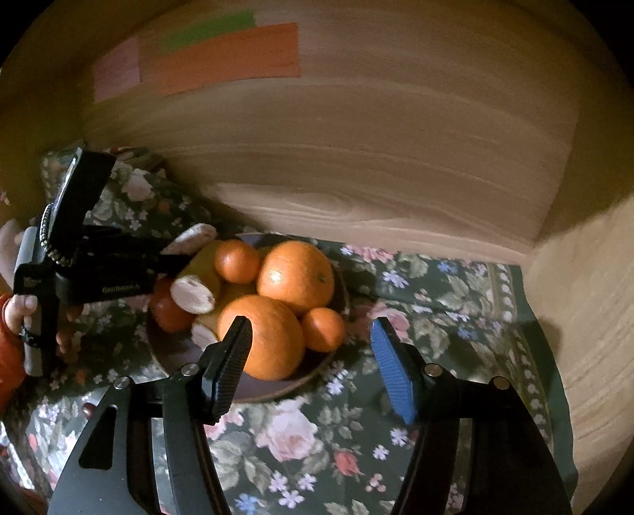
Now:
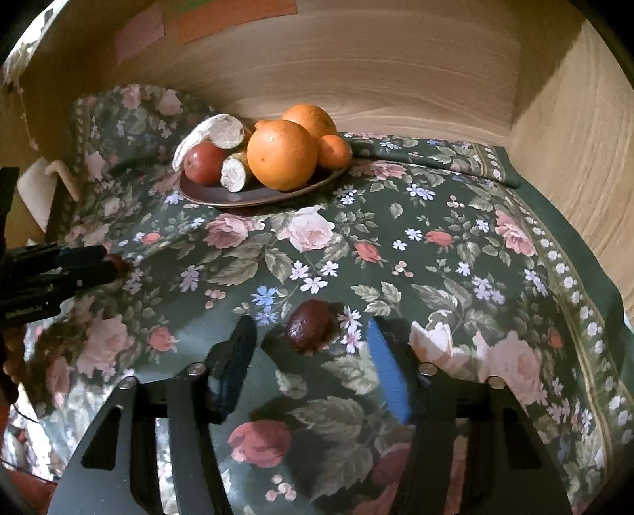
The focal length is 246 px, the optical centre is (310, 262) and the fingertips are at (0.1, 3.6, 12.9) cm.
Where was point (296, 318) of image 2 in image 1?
out of view
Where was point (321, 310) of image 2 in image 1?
out of view
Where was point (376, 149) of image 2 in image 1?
[378, 286]
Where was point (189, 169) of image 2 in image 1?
[155, 314]
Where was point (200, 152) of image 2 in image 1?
[165, 306]
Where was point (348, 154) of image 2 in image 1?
[341, 333]
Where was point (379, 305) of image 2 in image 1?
out of view
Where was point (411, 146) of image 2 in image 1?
[419, 277]
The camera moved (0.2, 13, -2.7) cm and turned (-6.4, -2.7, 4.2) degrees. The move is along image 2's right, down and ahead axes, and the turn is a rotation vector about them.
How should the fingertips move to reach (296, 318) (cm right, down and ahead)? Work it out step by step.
Same point in image 1: out of view, so can't triangulate
Estimated depth ≈ 11.8 cm
Right of the camera = (x - centre x) * depth / focal length = (296 - 310) * 11.8 / 246 = -0.7 cm
Down from the camera = (y - centre y) * depth / focal length = (318 - 262) * 11.8 / 246 = 2.7 cm
Offset = (right, down, depth) - fingertips = (-0.7, 2.7, 11.8) - (0.1, 3.6, 12.9) = (-0.8, -0.9, -1.1) cm
If I closed now, would that point be between the fingertips? maybe
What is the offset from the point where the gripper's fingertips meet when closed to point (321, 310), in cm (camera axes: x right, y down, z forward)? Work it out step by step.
Same point in image 1: out of view, so can't triangulate
Estimated depth ≈ 12.1 cm
Right of the camera = (x - centre x) * depth / focal length = (321 - 310) * 12.1 / 246 = 0.5 cm
Down from the camera = (y - centre y) * depth / focal length = (310 - 262) * 12.1 / 246 = 2.4 cm
Offset = (right, down, depth) - fingertips = (0.5, 2.4, 12.1) - (0.1, 3.6, 12.9) = (0.4, -1.2, -0.8) cm
If I closed now, would that point be between the fingertips? maybe
